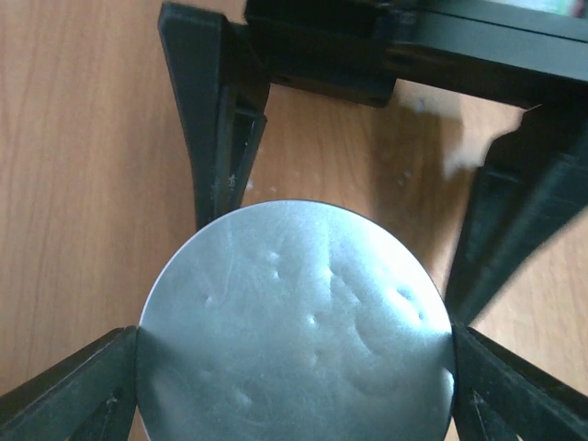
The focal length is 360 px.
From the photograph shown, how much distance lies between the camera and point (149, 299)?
96 mm

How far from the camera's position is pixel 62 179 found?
0.556 ft

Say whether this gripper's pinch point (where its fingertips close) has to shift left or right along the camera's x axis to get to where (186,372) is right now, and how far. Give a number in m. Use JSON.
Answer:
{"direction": "left", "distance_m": 0.027}

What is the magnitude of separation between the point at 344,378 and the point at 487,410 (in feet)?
0.106

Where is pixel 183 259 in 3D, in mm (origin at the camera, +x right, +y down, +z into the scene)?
(-29, 10, 97)

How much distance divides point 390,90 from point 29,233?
0.172 metres

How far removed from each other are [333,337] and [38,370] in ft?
0.464

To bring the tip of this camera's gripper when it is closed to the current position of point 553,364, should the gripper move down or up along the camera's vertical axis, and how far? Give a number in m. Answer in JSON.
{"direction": "down", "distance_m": 0.024}

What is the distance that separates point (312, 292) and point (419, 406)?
1.46 inches

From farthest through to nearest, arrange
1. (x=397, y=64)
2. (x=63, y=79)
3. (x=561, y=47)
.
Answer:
(x=63, y=79) > (x=397, y=64) > (x=561, y=47)

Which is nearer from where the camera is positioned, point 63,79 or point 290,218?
point 290,218

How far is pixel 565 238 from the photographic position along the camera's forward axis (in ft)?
0.511

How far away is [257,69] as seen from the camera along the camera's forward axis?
0.135 meters

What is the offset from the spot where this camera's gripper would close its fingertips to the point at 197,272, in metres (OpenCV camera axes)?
(-0.026, -0.021, 0.001)

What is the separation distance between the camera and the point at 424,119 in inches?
6.61

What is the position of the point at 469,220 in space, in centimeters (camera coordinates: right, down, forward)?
(6.6, -0.1, 13.2)

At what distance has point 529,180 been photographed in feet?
0.342

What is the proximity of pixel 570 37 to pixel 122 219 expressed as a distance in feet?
0.559

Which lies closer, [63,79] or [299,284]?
[299,284]

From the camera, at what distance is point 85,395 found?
7.3cm

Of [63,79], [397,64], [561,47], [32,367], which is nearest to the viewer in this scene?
[561,47]

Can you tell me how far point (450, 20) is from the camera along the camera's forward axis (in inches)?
3.46

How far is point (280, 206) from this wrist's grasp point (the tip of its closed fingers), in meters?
0.039

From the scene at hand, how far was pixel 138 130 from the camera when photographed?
172mm

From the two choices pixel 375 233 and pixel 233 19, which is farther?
pixel 233 19

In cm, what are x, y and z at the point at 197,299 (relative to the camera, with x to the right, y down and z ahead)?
(-2.4, 2.0, 9.5)

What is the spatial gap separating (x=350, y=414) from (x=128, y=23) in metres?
0.202
